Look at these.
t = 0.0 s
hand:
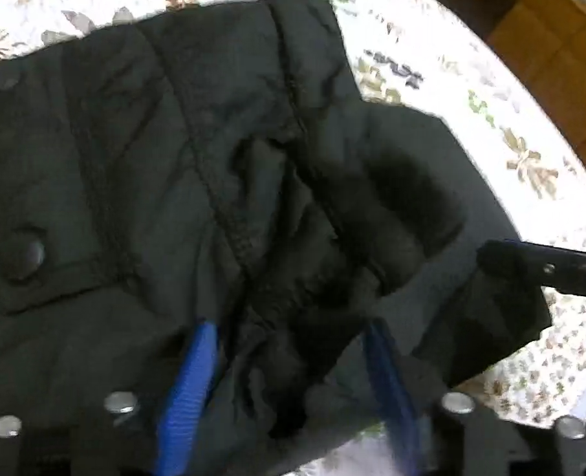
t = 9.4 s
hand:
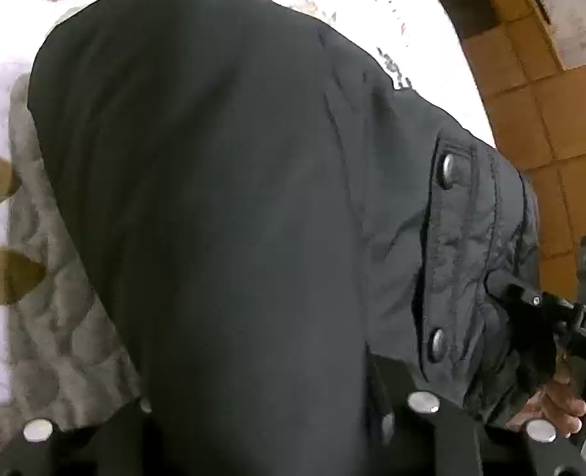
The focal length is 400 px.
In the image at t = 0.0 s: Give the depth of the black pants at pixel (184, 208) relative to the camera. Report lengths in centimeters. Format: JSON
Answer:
{"result_cm": 19.8}
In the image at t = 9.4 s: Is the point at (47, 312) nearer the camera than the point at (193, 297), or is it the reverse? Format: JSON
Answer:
{"result": "point at (193, 297)"}
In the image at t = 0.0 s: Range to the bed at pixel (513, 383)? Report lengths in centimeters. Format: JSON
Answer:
{"result_cm": 27.2}
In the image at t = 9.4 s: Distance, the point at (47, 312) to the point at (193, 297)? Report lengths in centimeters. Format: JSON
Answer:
{"result_cm": 9.2}
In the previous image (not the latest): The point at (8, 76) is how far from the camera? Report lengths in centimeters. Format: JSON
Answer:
{"result_cm": 19.2}
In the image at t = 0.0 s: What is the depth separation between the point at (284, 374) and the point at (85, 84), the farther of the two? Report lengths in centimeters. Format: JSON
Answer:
{"result_cm": 3.4}
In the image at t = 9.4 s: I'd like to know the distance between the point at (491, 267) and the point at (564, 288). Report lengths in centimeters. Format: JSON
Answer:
{"result_cm": 150.0}
